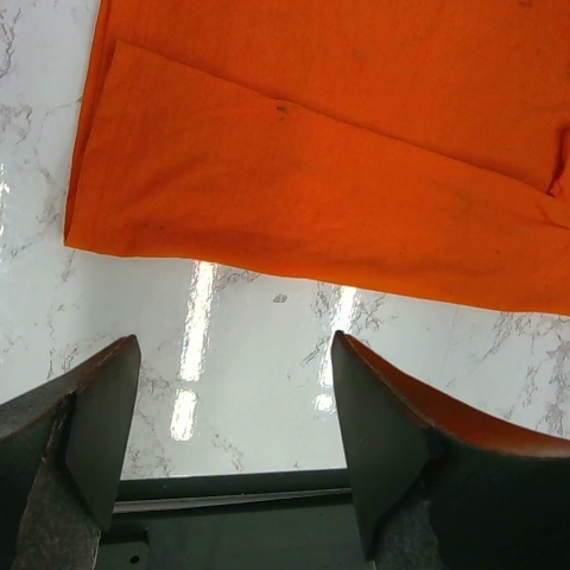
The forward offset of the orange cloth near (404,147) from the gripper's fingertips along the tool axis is 8.3 inches.
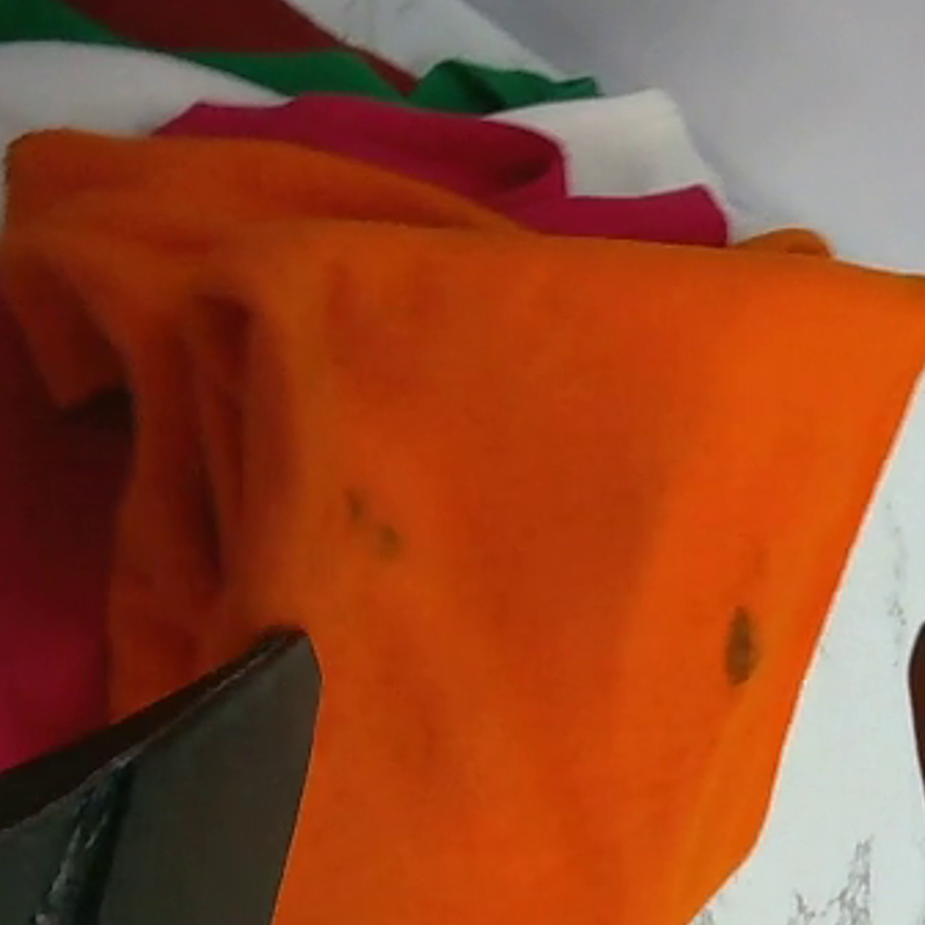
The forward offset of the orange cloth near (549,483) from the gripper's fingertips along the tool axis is 1.6 inches.
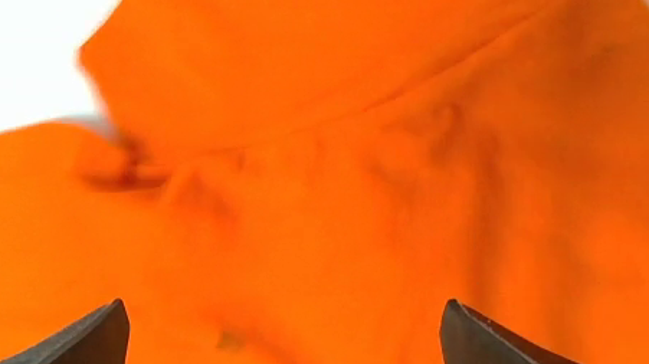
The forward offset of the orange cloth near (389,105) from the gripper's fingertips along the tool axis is 3.9 inches.
